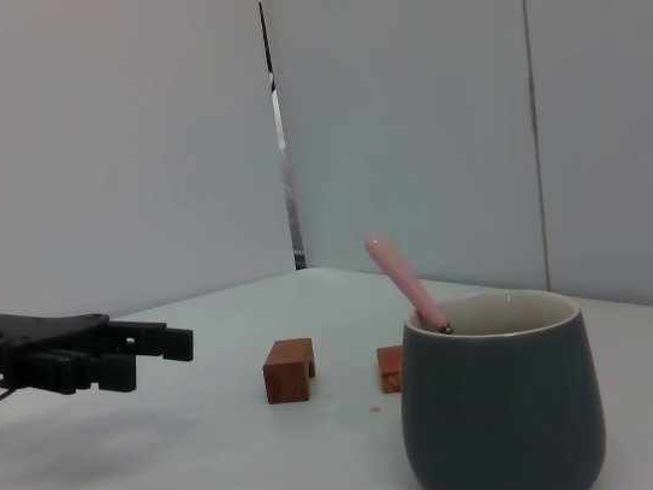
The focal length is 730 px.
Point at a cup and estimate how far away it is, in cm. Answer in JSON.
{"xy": [504, 415], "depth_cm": 31.3}
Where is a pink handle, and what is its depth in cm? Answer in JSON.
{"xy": [415, 289], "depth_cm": 36.3}
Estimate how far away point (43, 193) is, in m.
0.842
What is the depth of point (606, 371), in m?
0.490
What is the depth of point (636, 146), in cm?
59.8
